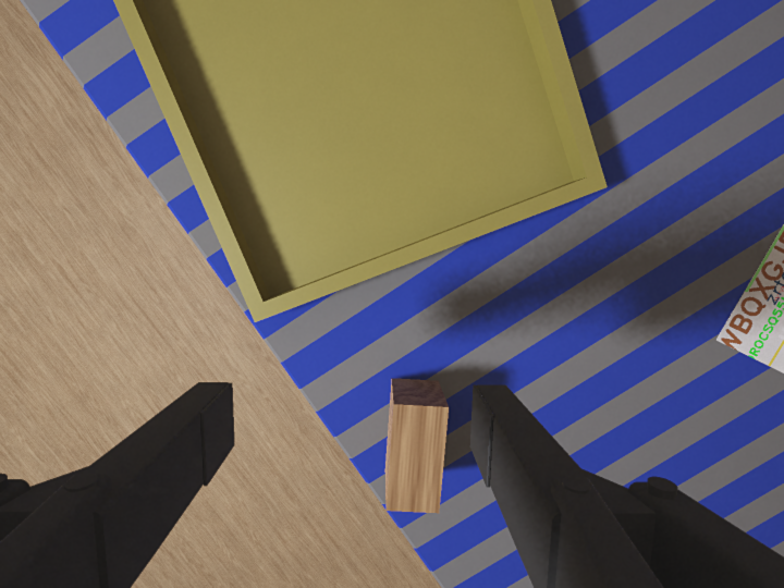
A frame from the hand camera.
- the block at 415,445 left/right of gripper: right
- EE vertical move in image to aim at the tray at 363,129: up
- TCP correction for pixel 178,190 (m; positive means right and up): (-0.082, 0.073)
- pixel 755,341 left/right of gripper: right
- lateral correction for pixel 648,168: right
- the tray at 363,129 forward distance from tips along the gripper's pointing direction (m): 0.075
- end effector to pixel 648,168 axial (m): 0.078
